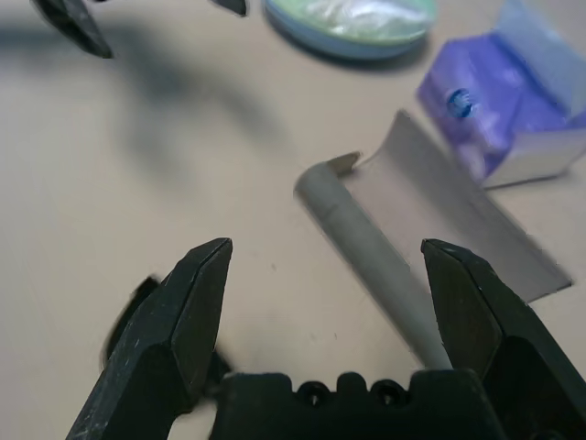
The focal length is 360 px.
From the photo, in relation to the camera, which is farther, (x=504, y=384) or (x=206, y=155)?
(x=206, y=155)

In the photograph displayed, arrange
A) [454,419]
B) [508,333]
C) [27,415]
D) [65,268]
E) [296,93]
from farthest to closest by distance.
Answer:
[296,93] → [65,268] → [27,415] → [508,333] → [454,419]

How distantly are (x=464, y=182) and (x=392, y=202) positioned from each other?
0.05 meters

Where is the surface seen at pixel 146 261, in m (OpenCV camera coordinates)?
(-0.084, 0.025, 0.211)

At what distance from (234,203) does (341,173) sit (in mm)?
81

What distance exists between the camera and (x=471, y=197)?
0.23m

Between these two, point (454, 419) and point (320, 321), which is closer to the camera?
point (454, 419)

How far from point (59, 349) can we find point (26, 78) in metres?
0.21

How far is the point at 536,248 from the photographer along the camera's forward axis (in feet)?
0.69

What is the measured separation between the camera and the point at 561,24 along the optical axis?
1.640 feet

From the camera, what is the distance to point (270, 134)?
0.28 m

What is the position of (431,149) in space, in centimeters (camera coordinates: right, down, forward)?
(9.6, -4.7, 24.3)

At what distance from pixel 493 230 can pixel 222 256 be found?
189 mm

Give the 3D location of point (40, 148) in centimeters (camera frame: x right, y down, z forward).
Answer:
(-16.5, -4.8, 23.7)

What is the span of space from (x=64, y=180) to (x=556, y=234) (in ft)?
1.20

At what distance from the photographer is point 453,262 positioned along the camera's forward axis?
103 millimetres

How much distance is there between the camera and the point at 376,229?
225 millimetres

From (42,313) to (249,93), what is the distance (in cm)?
21.7

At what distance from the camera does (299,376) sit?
0.20 m

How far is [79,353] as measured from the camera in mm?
180

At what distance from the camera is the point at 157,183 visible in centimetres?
24.0

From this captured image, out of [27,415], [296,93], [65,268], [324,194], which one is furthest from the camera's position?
[296,93]

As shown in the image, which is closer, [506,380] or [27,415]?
[506,380]
